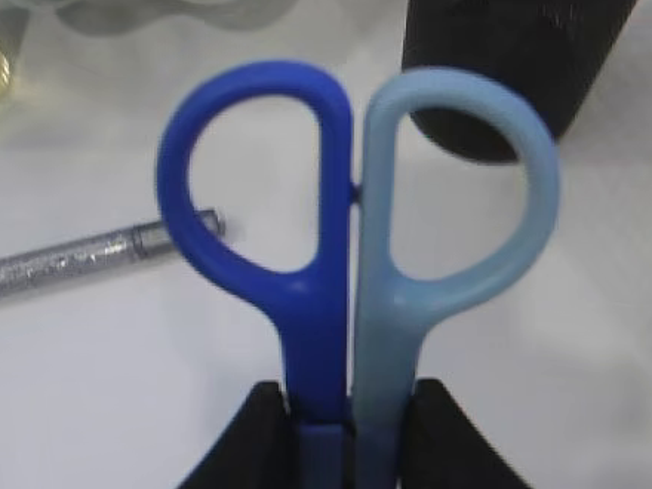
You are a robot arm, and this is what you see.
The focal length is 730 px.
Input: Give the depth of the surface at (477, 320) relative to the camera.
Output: I'd say 282 millimeters.
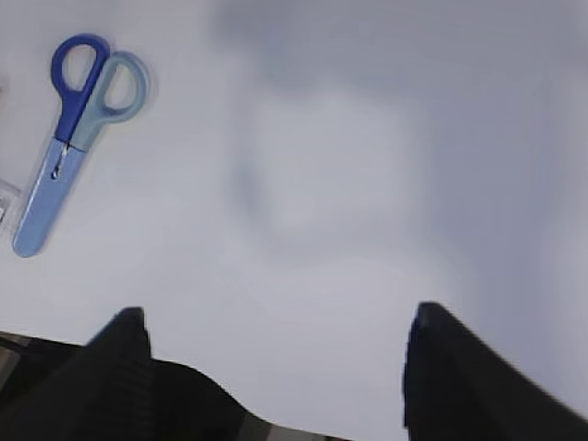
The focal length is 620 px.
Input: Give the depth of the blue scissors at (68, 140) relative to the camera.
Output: I'd say 316 millimeters.
